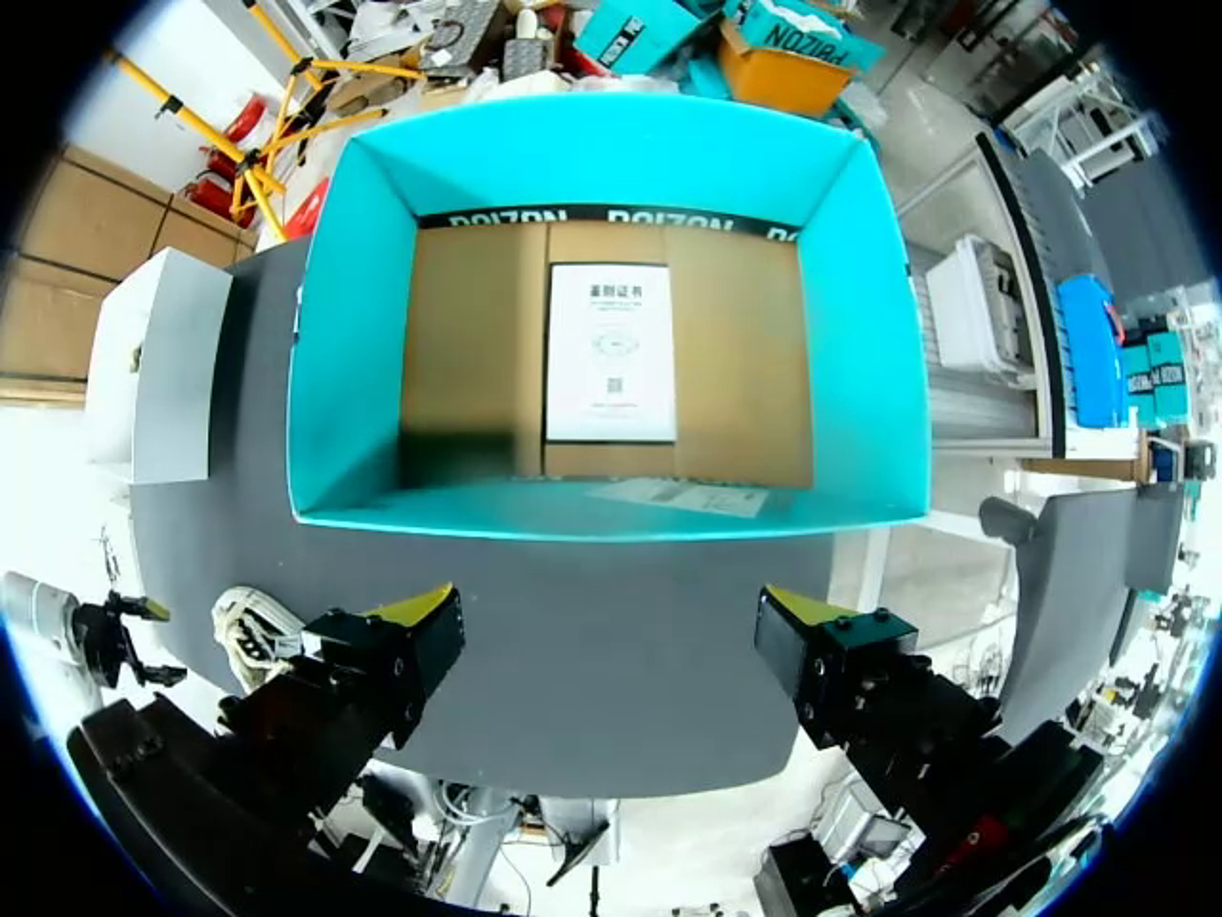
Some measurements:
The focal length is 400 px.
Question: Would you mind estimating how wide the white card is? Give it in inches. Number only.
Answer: 4.3

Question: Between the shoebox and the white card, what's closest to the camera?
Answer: shoebox

